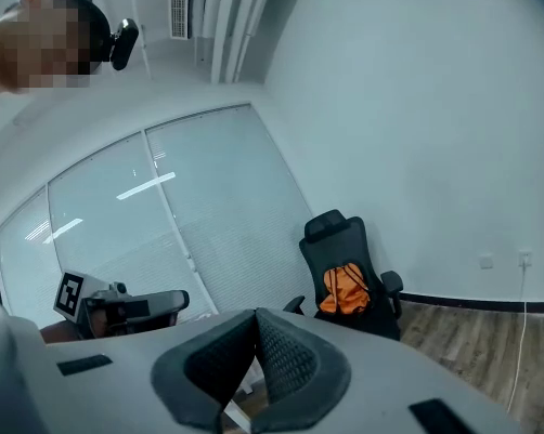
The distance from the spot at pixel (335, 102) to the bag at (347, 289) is 1.349 metres.
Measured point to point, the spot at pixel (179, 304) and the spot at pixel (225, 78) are 2.186 metres apart.
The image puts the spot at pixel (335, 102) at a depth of 1.120 metres.
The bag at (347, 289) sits 0.880 metres from the camera.
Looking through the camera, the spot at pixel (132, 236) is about 0.971 metres away.
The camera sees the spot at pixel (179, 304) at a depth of 0.163 metres.
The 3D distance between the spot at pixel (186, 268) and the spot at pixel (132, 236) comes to 0.488 metres.
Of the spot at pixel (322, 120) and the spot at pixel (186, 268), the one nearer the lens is the spot at pixel (186, 268).
